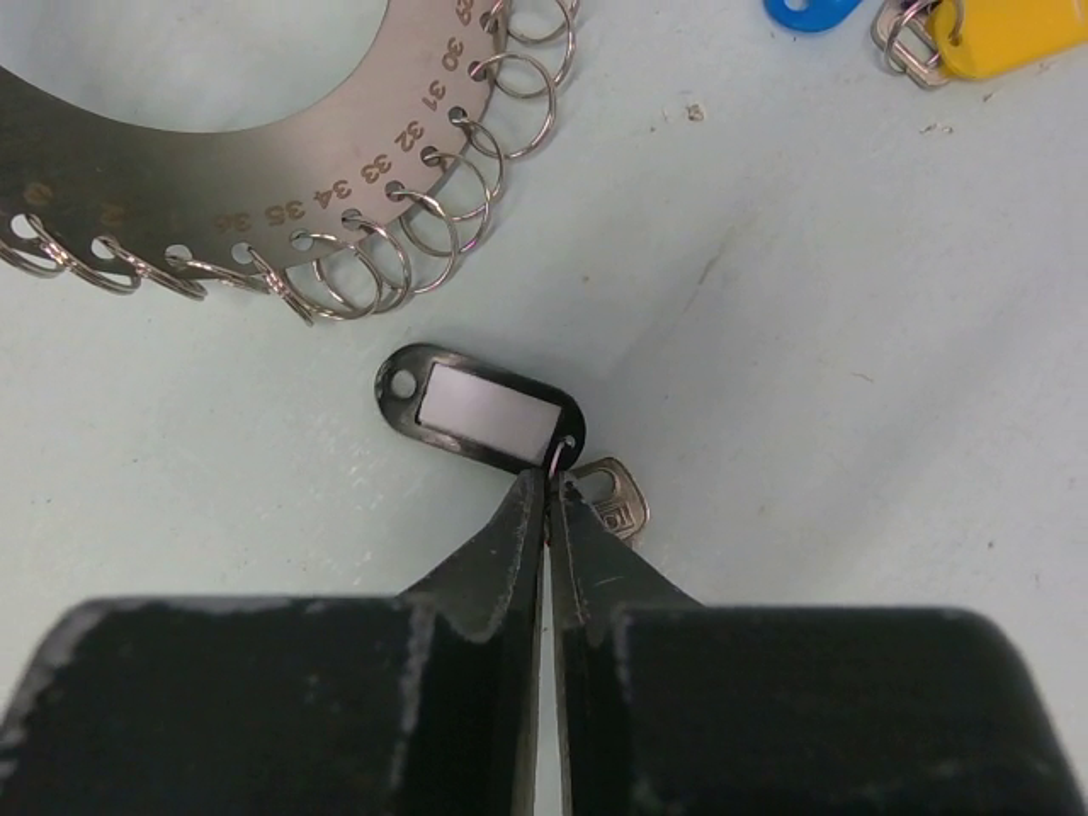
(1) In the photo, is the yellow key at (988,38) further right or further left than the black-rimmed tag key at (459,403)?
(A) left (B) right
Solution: B
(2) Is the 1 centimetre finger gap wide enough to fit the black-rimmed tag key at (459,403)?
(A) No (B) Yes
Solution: A
